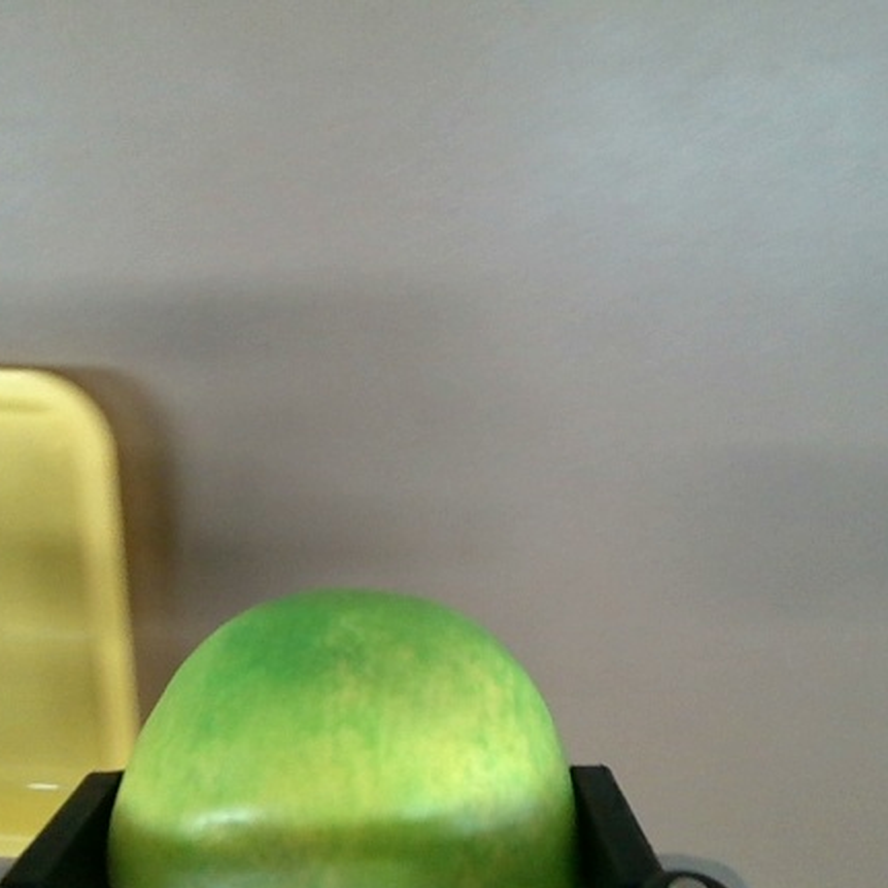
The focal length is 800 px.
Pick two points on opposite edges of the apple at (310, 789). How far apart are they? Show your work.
Physical size ~ 7.3 cm
Endpoints: (120, 789), (569, 789)
Apparent size = 569 - 120 = 449 px
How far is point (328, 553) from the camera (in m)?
0.389
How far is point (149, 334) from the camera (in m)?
0.360
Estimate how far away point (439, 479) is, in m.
0.374
